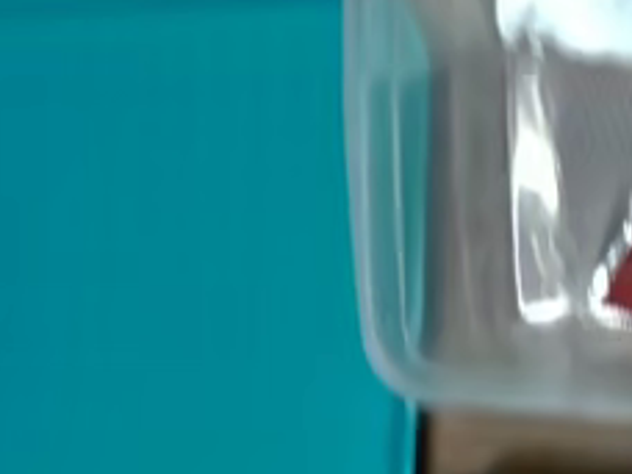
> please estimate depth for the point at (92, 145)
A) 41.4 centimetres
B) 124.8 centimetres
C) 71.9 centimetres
A
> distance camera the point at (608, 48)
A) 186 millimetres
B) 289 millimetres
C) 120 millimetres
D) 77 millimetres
B
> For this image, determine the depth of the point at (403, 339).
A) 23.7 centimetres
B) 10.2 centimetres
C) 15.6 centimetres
A
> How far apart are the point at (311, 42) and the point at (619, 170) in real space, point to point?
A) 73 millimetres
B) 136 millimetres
B
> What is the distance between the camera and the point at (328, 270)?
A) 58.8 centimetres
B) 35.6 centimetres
B
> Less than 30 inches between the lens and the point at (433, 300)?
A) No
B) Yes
B
